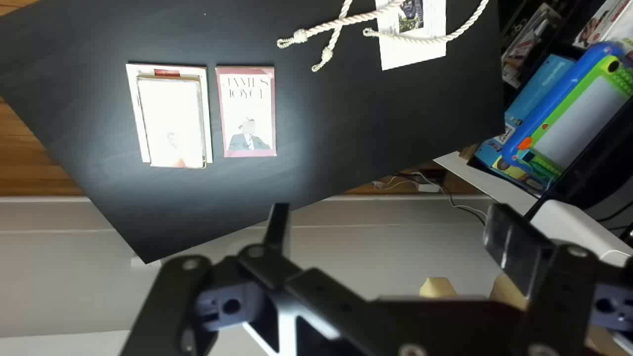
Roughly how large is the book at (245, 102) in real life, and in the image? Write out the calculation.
Real size ~ 18.4 cm
Endpoints: (245, 66), (247, 156)
Size in the image = sqrt((247 - 245)**2 + (156 - 66)**2) = 90 px
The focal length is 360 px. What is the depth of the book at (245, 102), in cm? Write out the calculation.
Distance = focal length * real size / size in the image = 360 * 18.4 / 90 = 73.6 cm
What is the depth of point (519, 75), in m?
0.85
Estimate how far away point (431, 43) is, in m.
0.70
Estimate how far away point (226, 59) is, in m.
0.66
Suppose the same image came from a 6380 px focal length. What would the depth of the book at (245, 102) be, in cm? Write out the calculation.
Distance = focal length * real size / size in the image = 6380 * 18.4 / 90 = 1304.4 cm
